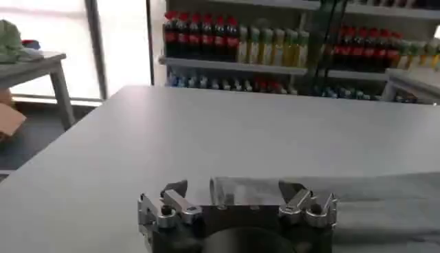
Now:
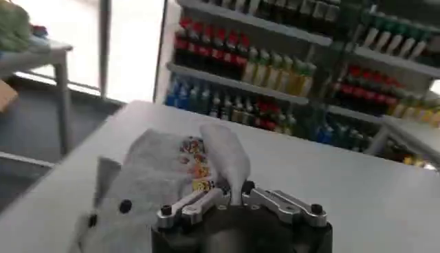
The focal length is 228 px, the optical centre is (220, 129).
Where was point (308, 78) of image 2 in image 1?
[303, 46]
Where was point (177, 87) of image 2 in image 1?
[174, 81]
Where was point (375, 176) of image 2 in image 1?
[382, 117]
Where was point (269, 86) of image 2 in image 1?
[264, 63]
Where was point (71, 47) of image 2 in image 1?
[64, 55]
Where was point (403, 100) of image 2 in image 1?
[407, 50]
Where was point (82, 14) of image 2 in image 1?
[71, 28]
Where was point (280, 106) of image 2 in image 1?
[280, 82]
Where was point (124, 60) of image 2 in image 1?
[120, 67]
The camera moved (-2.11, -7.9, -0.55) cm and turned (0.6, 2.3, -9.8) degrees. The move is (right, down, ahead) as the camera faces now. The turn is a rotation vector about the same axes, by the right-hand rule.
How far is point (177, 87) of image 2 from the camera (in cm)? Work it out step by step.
Same point in image 1: (174, 81)
Lens distortion: small
Corrected for the turn = (174, 81) rotated by (-0.6, -2.3, 9.8) degrees = (173, 75)
Parallax in y = 75 - 87 = -12 px
Pixels from centre = 75 - 129 = -54 px
Depth = (focal length * move down - pixels from centre * move ahead) / parallax = (228 * (-7.9) - (-54) * (-0.55)) / (-12) = (-1801.2 - 29.7) / (-12) = -1830.9 / (-12) = 152.6 cm
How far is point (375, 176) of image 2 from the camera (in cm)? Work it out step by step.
Same point in image 1: (382, 117)
Lens distortion: small
Corrected for the turn = (382, 117) rotated by (-0.6, -2.3, 9.8) degrees = (368, 146)
Parallax in y = 146 - 176 = -30 px
Pixels from centre = 146 - 129 = 17 px
Depth = (focal length * move down - pixels from centre * move ahead) / parallax = (228 * (-7.9) - 17 * (-0.55)) / (-30) = (-1801.2 - (-9.35)) / (-30) = -1791.85 / (-30) = 59.7 cm
